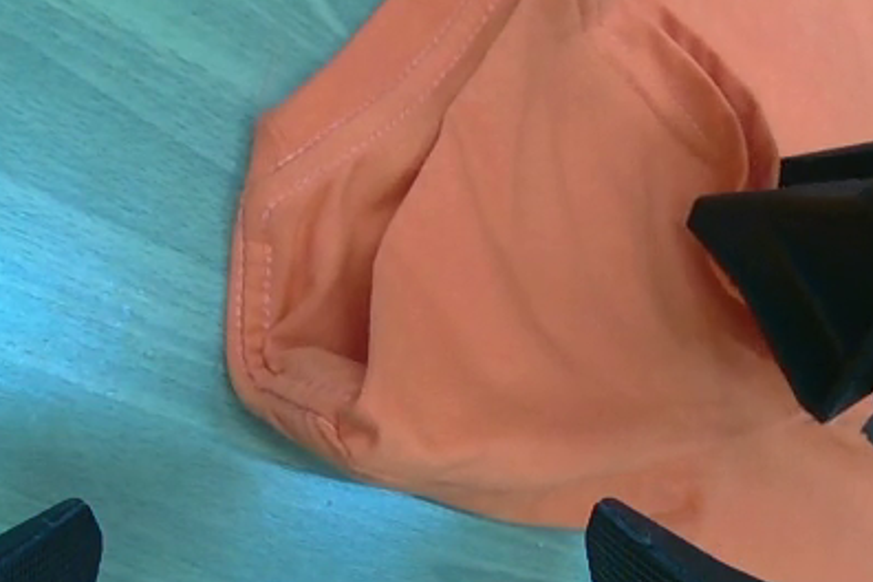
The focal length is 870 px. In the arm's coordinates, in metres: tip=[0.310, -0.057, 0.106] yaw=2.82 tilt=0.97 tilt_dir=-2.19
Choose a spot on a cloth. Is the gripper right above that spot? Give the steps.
Cloth: pixel (479, 314)
Where the gripper would land: (217, 494)
Offset right in the image: about 0.075 m
Offset up in the image: about 0.051 m
Image right, in the arm's axes = (cos(yaw), sin(yaw)) = (cos(2.82), sin(2.82)) = (-0.949, 0.316)
Image up, in the arm's axes = (-sin(yaw), cos(yaw)) = (-0.316, -0.949)
Move = offset right * image right + offset up * image up = 0.075 * (-0.949, 0.316) + 0.051 * (-0.316, -0.949) = (-0.087, -0.025) m
Goal = tip + move = (0.310, -0.057) + (-0.087, -0.025) = (0.223, -0.082) m
Distance to move = sqrt((-0.087)^2 + (-0.025)^2) = 0.091 m
Lined up (within 0.02 m)? 0.091 >= 0.02, so no
